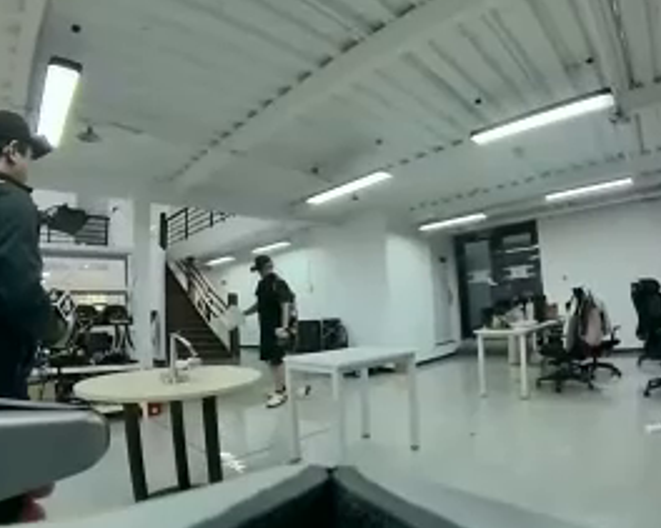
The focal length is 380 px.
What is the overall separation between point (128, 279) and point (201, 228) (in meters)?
1.71

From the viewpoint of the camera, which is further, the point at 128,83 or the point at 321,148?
the point at 321,148

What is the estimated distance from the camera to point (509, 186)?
523.1 centimetres

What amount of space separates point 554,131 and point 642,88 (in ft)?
3.52

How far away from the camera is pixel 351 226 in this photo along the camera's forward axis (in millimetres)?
5676

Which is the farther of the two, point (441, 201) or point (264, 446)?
point (441, 201)

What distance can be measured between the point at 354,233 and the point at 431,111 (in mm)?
2540

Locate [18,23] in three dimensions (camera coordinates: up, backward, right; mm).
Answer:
(1484, -1707, -1884)

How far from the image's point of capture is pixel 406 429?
305.7cm

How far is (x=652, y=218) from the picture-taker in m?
4.60

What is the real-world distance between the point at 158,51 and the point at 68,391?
3.22 metres

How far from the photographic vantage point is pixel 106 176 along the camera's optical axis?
411.4 centimetres

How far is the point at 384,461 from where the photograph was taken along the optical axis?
94.06 inches

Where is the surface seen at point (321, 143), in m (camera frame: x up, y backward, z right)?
(1.289, -3.965, -0.094)

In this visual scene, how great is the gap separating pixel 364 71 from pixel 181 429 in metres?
2.61

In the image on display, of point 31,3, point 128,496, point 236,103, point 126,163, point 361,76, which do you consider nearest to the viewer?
point 31,3

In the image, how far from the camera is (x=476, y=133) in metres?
3.07

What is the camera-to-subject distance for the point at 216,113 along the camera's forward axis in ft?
10.57

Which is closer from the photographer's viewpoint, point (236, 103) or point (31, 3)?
point (31, 3)

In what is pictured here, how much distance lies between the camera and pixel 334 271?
18.817ft

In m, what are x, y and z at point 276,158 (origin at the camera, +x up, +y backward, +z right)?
(1.200, -4.217, -0.611)

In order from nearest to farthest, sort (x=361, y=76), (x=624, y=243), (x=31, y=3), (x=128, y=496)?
(x=31, y=3) < (x=128, y=496) < (x=361, y=76) < (x=624, y=243)

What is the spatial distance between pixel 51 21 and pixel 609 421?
4.95 metres
